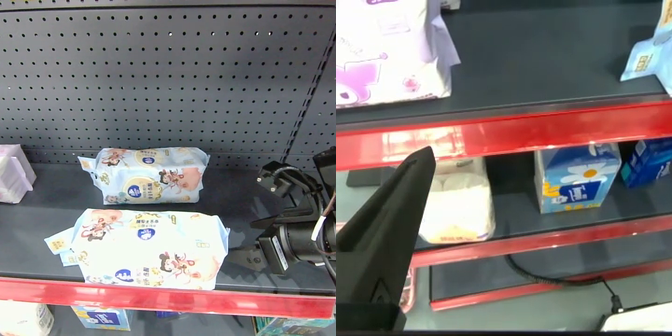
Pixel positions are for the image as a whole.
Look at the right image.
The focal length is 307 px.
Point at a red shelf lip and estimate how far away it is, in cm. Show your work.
Position in the image: (541, 135)
Endpoints: (529, 114), (533, 149)
Size in pixels = √((533 − 529)² + (149 − 114)²) = 35 px
Real size ≈ 3.6 cm
Depth = focal length × real size / size in pixels = 307 × 3.6 / 35 = 31.6 cm
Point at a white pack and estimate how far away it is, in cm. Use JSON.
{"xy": [458, 205], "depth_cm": 54.6}
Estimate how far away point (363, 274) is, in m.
0.07
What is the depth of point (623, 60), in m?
0.32
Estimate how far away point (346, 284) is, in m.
0.07
